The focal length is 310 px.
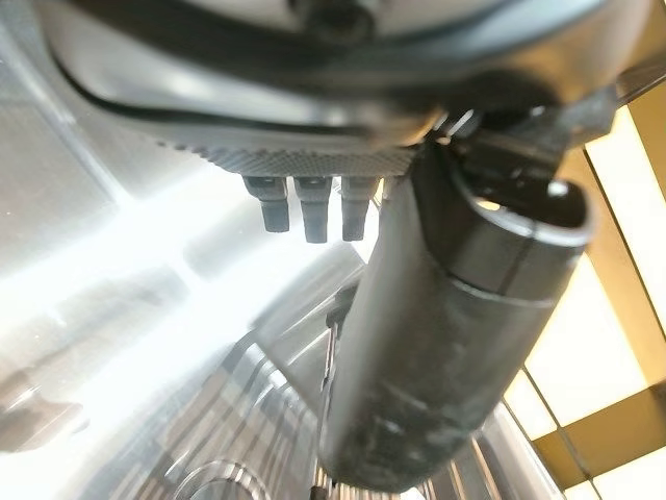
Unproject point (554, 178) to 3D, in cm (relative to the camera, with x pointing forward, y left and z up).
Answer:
(5.5, -3.6, 1.5)

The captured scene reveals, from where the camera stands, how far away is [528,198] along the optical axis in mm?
55

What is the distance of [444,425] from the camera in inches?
2.71

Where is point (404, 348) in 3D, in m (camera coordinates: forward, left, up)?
(0.063, -0.011, -0.017)

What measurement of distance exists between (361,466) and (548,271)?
0.214ft

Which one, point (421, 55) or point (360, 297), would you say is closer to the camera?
point (421, 55)

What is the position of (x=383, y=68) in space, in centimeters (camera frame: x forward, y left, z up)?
(4.5, -0.5, 2.7)

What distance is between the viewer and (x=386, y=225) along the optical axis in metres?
0.065

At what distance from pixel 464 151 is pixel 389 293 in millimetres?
29

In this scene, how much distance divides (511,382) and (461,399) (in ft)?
0.037

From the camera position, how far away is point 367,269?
0.237 feet

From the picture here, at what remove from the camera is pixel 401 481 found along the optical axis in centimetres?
8.1

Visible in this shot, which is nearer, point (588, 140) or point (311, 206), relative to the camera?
point (588, 140)

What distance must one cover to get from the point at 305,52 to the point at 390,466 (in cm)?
8.7

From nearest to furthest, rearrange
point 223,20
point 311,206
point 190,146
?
point 223,20 → point 190,146 → point 311,206

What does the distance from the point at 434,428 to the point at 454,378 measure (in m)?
0.016

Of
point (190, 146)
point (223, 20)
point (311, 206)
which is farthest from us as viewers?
point (311, 206)

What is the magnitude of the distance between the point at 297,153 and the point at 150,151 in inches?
14.00

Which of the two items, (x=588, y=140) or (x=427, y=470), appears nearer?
(x=588, y=140)

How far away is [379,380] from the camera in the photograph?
0.226ft

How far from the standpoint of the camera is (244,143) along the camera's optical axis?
2.51 inches

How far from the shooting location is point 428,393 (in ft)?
0.212

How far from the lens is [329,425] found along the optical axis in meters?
0.088
